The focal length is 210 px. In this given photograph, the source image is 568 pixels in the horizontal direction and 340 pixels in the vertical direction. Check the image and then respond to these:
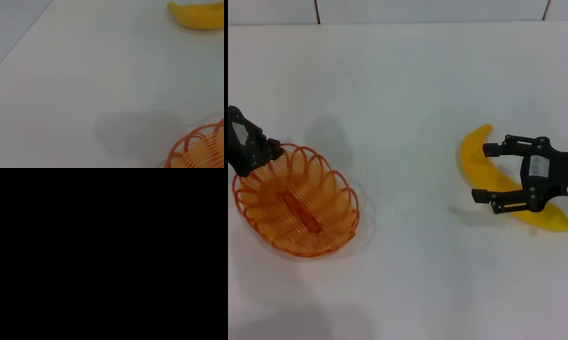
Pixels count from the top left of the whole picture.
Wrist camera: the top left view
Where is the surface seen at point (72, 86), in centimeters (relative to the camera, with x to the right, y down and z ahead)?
(-5.9, 0.2, 33.4)

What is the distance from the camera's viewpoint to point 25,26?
417 mm

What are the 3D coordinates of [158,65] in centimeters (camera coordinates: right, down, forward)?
(7.4, -3.0, 32.6)

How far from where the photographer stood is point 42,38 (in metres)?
0.417

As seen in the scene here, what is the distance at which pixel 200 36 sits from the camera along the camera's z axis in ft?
1.130

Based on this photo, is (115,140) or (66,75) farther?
(66,75)

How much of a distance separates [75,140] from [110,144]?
0.047 meters

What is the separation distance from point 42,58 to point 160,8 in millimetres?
238

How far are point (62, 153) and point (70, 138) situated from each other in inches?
0.83

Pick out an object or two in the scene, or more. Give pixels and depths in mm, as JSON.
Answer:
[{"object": "banana", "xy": [196, 15], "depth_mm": 342}]

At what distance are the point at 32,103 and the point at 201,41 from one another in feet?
0.918

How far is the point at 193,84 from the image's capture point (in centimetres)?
29.6

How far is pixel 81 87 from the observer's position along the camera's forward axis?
328 mm

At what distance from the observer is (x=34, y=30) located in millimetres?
432

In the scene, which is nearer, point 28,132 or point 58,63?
point 28,132

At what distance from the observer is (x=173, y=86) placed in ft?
0.981

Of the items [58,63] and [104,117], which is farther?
[58,63]

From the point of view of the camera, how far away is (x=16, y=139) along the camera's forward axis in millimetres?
297
